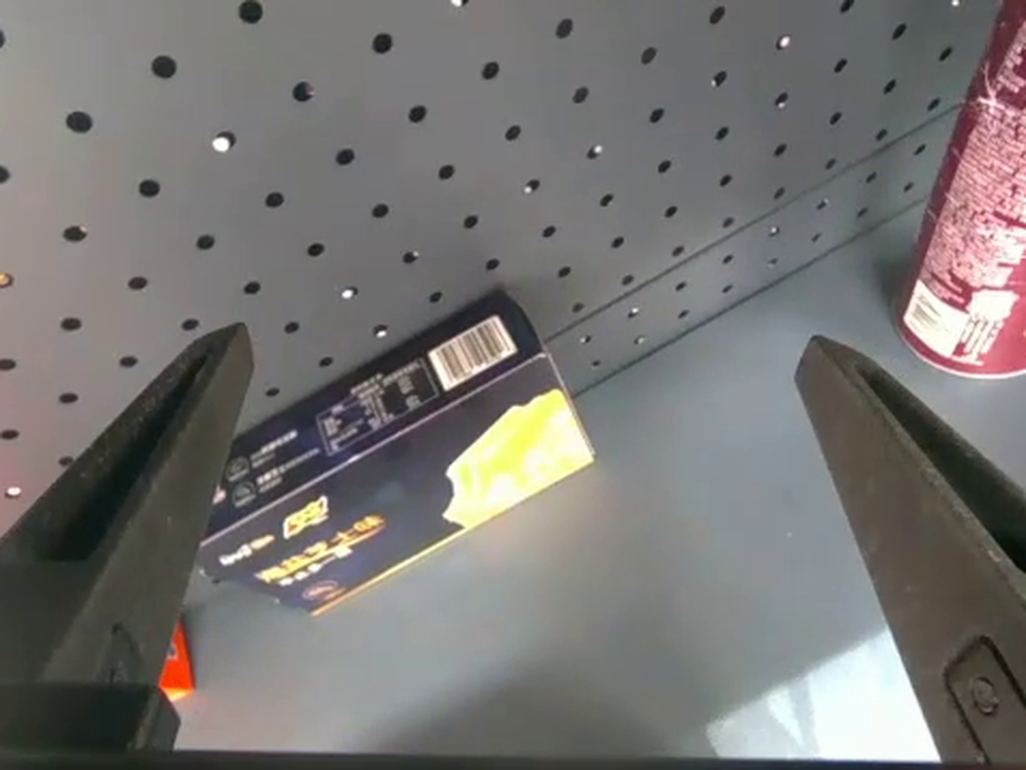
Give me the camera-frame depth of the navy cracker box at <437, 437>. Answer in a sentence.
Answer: The camera sees the navy cracker box at <437, 437> at a depth of 28.1 cm.
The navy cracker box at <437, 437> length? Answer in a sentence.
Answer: From one end to the other, the navy cracker box at <437, 437> is roughly 16.3 cm.
